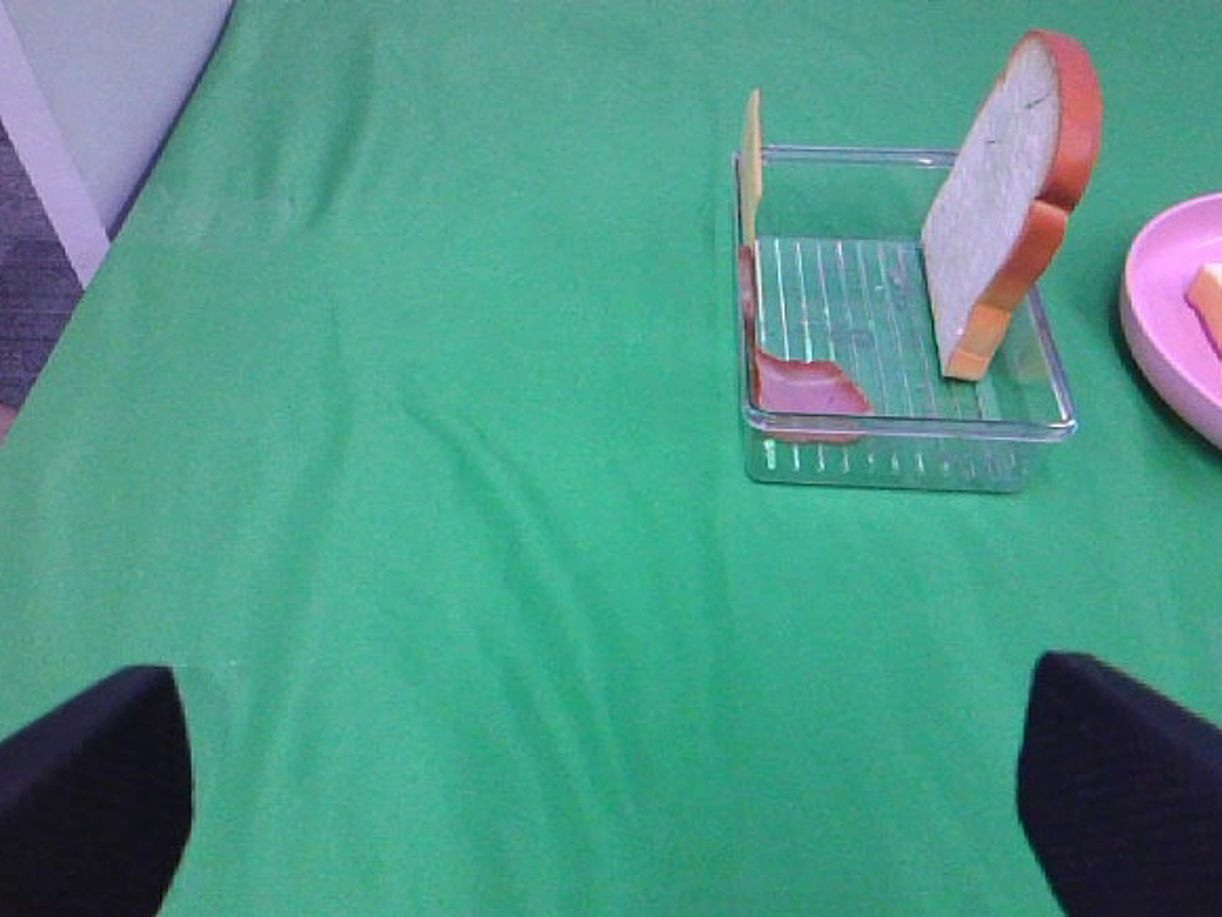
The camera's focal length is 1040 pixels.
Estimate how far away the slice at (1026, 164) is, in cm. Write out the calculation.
Physical size ≈ 13.9 cm
Edge pixels: (936, 341), (1085, 51)
Size in the image = √((1085 − 936)² + (341 − 51)²) = 326 px
Distance from the camera = focal length × physical size ÷ size in the image = 1040 × 13.9 ÷ 326 = 44.3 cm
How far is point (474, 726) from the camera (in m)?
0.383
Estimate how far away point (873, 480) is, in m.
0.459
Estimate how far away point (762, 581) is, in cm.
42.6
